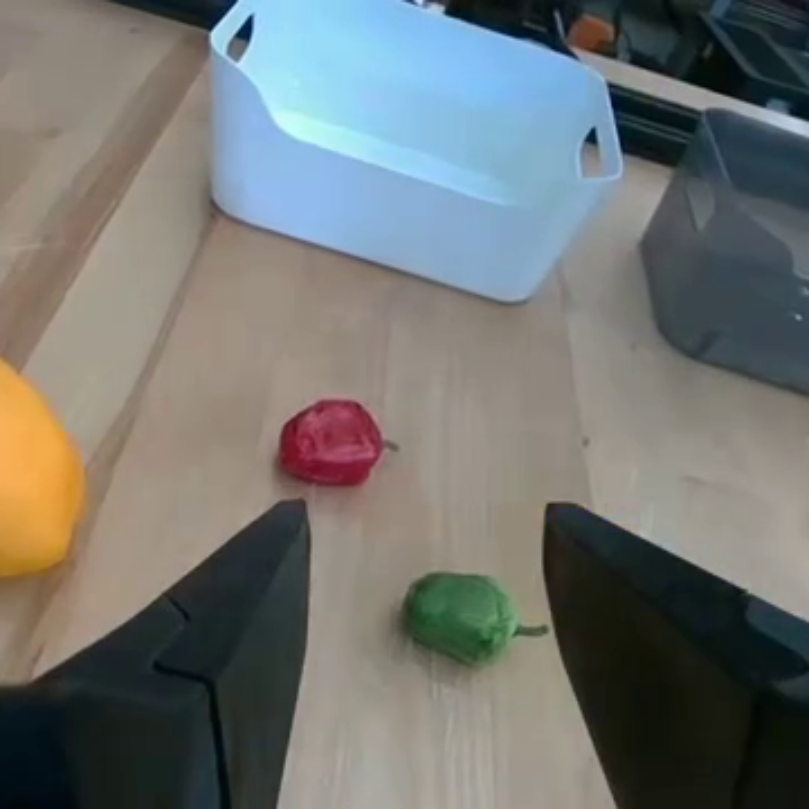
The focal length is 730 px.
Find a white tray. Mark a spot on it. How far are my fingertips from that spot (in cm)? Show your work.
Where the fingertips would meet: at (427, 535), depth ≈ 10.9 cm
White tray: at (405, 122), depth ≈ 43.9 cm
Forward = object depth - fingertip depth = 43.9 - 10.9 = 33.0 cm
Right of the fingertips ≈ 1.9 cm
Down from the fingertips ≈ -19.2 cm
Total distance = sqrt(forward^2 + right^2 + down^2) = sqrt(33.0^2 + 1.9^2 + (-19.2)^2) = 38.2 cm
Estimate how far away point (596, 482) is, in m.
0.315
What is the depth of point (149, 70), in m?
0.443
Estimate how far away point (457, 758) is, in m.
0.224
